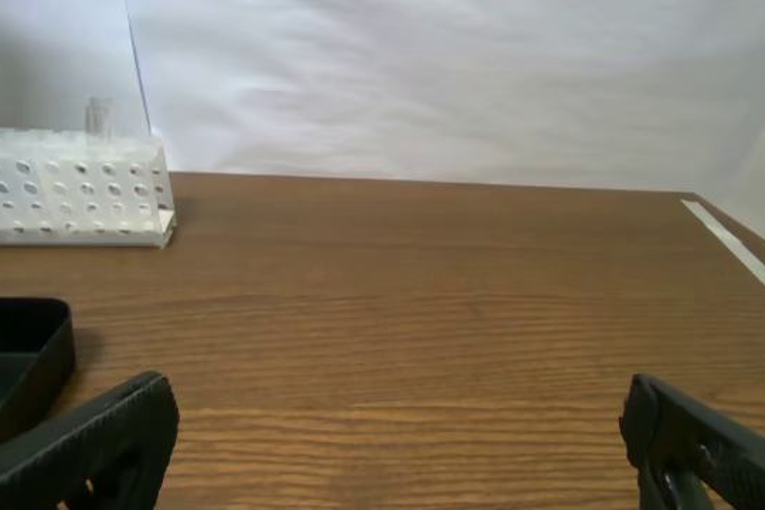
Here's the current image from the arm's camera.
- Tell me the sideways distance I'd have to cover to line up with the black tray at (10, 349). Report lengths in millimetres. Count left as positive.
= 270
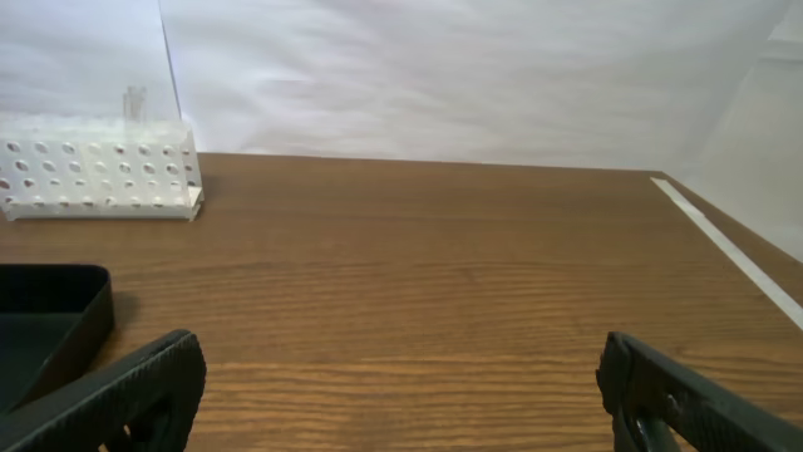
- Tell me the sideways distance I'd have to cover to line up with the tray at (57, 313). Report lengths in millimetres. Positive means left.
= 270
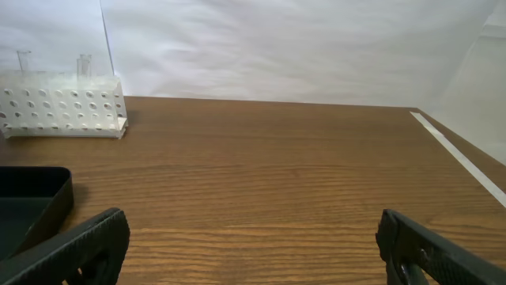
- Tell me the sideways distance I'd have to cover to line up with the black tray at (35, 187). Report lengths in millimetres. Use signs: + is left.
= 266
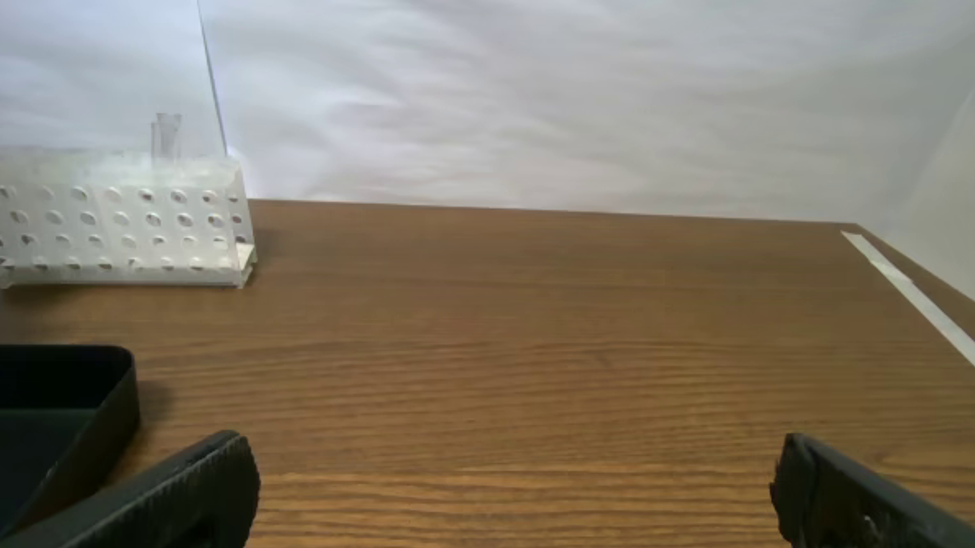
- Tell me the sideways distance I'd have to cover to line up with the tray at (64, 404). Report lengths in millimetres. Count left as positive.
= 270
